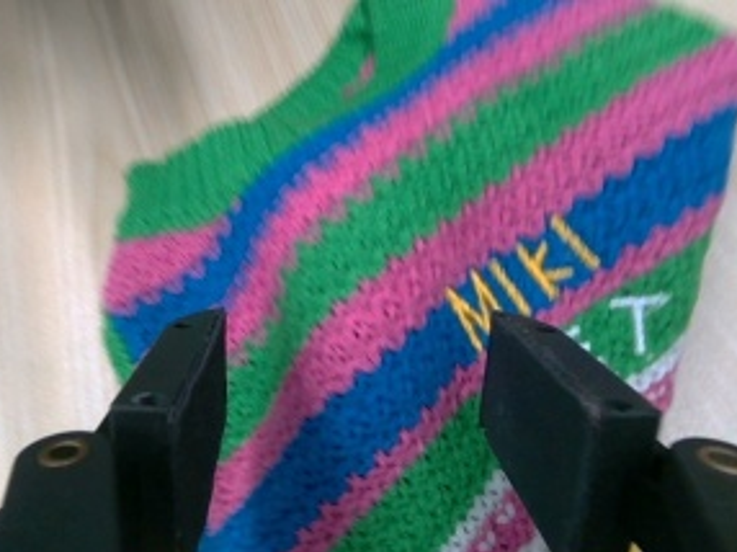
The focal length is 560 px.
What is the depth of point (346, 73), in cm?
17.0
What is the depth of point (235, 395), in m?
0.122
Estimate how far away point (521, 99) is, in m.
0.137
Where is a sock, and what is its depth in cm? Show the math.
Position in the image: (511, 187)
Edges: (109, 308), (691, 308)
Size in the image = 691 - 109 = 582 px
Physical size ≈ 13.2 cm
Depth = focal length × physical size / size in the image = 560 × 13.2 / 582 = 12.7 cm
